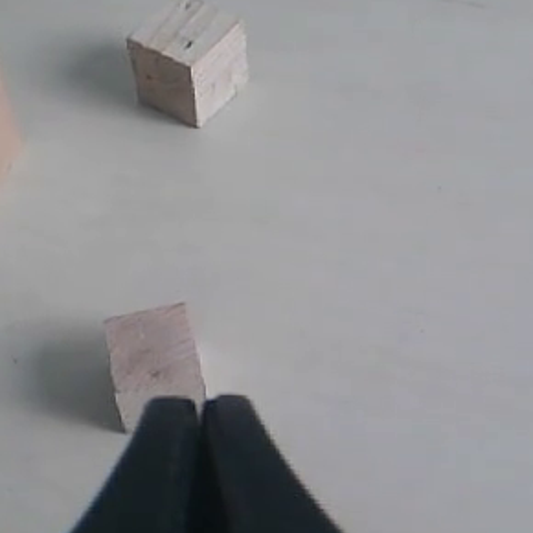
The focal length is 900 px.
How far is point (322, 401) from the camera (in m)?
0.413
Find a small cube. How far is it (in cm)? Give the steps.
Pixel: (188, 54)
Edges: (145, 102), (232, 15)
Size in the image = √((232 - 145)² + (102 - 15)²) = 123 px
Physical size ≈ 7.4 cm
Distance = focal length × physical size / size in the image = 900 × 7.4 / 123 = 54.1 cm
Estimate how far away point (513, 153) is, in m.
0.497
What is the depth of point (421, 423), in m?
0.402
